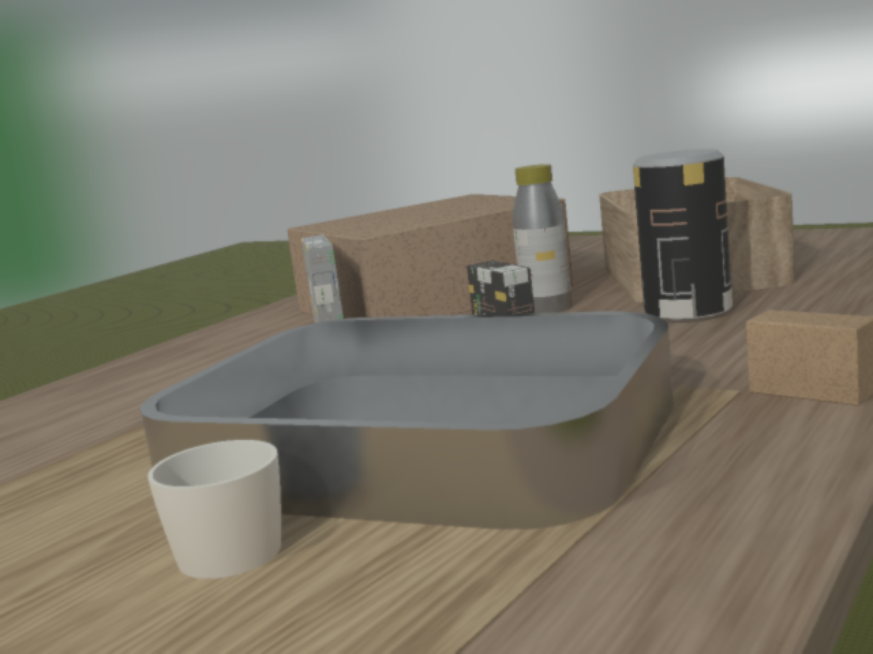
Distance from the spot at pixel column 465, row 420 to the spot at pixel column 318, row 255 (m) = 0.267
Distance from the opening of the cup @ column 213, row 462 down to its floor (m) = 0.036
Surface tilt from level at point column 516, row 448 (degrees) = 90
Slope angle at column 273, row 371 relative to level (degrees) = 90
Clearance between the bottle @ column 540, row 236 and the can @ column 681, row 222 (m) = 0.071
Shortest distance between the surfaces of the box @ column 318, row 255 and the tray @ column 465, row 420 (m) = 0.110
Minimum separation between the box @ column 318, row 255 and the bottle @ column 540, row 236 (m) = 0.152
